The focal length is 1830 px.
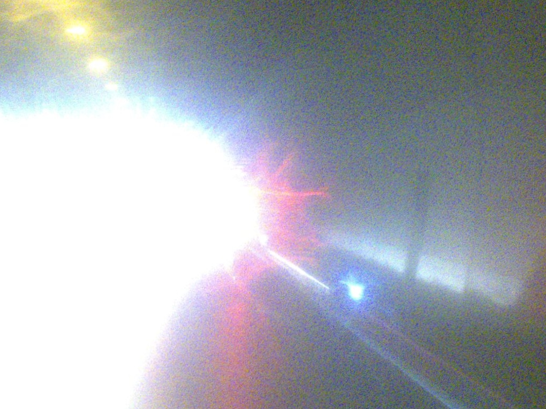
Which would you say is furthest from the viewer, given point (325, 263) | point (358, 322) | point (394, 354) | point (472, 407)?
point (325, 263)

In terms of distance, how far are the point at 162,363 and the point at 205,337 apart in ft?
2.49

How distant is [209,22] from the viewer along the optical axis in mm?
40419

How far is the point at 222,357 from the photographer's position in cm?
2740

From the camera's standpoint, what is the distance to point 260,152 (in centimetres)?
2774

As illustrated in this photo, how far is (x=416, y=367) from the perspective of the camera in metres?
15.6

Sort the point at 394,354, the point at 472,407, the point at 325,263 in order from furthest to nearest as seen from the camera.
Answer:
the point at 325,263, the point at 394,354, the point at 472,407

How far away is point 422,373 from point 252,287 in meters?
12.6

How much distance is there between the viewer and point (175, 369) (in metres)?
27.3

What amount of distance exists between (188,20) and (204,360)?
567 inches

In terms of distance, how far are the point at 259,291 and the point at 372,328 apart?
811 centimetres

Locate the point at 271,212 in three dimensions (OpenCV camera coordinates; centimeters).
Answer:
(-2, 12, 2761)

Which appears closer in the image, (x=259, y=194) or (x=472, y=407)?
(x=472, y=407)

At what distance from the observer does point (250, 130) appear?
2766 centimetres

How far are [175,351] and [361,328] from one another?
8443mm

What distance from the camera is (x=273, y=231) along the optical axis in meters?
27.8

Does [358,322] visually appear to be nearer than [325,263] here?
Yes

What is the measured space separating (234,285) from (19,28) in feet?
47.9

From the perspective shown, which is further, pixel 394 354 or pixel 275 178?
pixel 275 178

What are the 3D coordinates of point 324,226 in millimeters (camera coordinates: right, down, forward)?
(766, 330, 27511)

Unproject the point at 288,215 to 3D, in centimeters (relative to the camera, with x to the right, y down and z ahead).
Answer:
(23, 16, 2756)

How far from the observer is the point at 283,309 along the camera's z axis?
27.6m

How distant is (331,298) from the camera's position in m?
25.2
